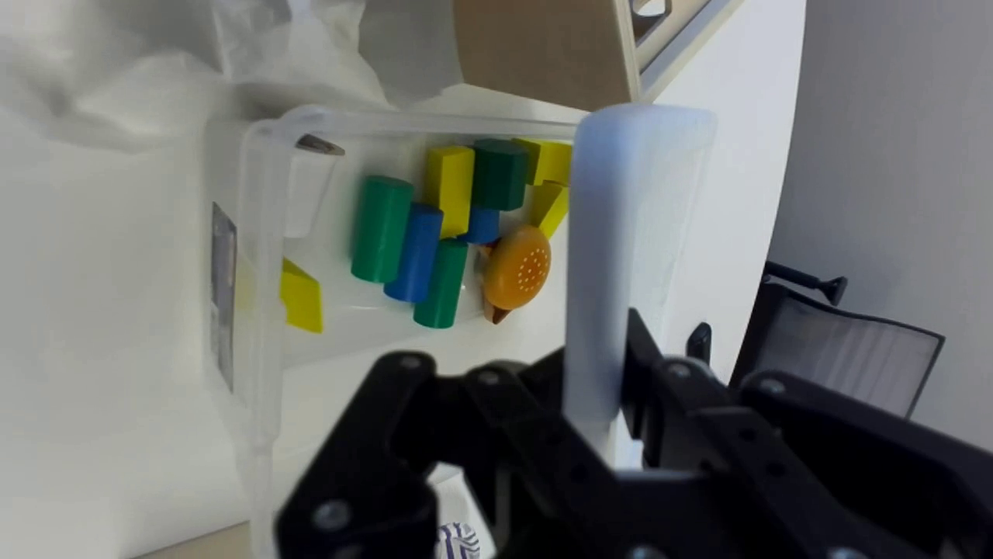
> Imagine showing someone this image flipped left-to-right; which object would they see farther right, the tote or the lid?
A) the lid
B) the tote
B
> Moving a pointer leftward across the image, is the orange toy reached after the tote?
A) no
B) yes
A
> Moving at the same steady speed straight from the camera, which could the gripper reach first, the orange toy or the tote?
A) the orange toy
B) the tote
B
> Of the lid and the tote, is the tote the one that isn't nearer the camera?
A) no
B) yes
B
